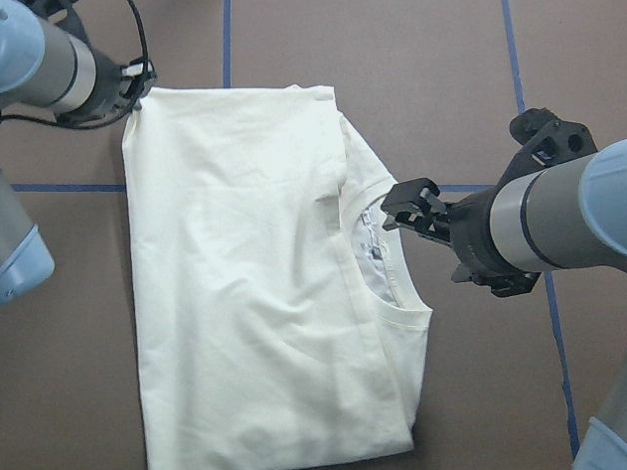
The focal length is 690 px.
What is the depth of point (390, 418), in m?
0.794
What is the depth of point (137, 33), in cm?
98.5
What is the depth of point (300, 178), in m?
0.898
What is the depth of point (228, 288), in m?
0.826
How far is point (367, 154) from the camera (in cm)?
91.1
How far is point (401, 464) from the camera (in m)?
0.783
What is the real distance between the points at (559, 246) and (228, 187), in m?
0.497
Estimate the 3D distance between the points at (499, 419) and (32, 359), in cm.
54.6
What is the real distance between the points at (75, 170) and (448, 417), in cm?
55.3
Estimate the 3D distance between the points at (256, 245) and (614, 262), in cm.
47.6
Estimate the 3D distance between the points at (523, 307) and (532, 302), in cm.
1.3
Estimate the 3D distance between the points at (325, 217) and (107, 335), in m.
0.302
